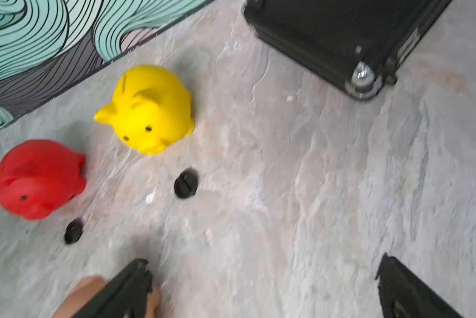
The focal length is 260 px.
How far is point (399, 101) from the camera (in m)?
0.29
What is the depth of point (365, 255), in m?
0.25
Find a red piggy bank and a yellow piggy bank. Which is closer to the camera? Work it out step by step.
Red piggy bank: pixel (40, 178), depth ~ 38.6 cm
Yellow piggy bank: pixel (146, 112), depth ~ 32.9 cm
Compare the depths: 32.9 < 38.6
Closer: yellow piggy bank
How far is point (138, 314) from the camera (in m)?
0.09
